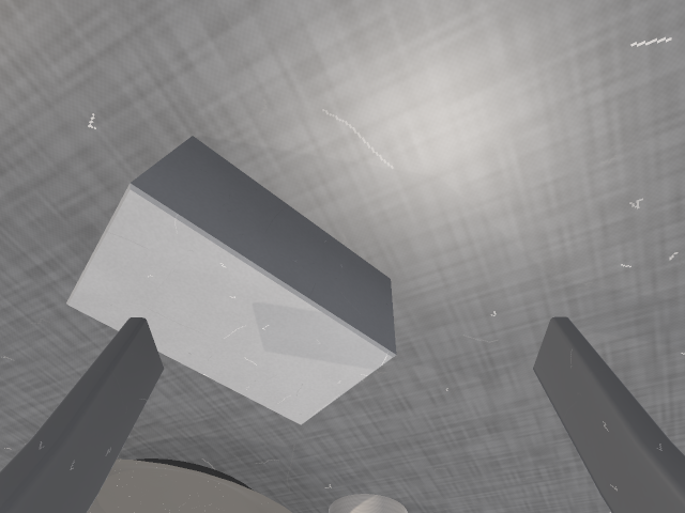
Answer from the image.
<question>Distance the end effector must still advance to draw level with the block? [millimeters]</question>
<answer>About 11 mm.</answer>
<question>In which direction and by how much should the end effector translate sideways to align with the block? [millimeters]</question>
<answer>Roughly 26 mm to the left for the block.</answer>
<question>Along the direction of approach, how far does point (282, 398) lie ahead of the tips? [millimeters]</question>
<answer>12 mm in the pointing direction.</answer>
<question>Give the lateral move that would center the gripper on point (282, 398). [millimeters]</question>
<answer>20 mm to the left to line up with point (282, 398).</answer>
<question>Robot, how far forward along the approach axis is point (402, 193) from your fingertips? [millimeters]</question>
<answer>45 mm forward.</answer>
